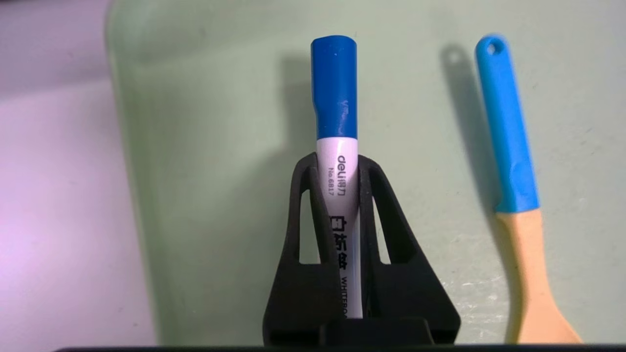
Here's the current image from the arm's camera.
pixel [157, 283] depth (from camera) - 13.8 centimetres
pixel [404, 182]–pixel [575, 127] distance - 9.0 centimetres
pixel [144, 258] distance from lens - 13.9 centimetres
pixel [525, 276] depth value - 13.9 centimetres
pixel [55, 144] observed depth - 14.4 centimetres
pixel [229, 309] depth - 13.8 centimetres
estimated 3D distance, pixel [157, 283] to pixel [55, 144] - 8.0 centimetres
measured depth of pixel [575, 127] - 15.3 centimetres
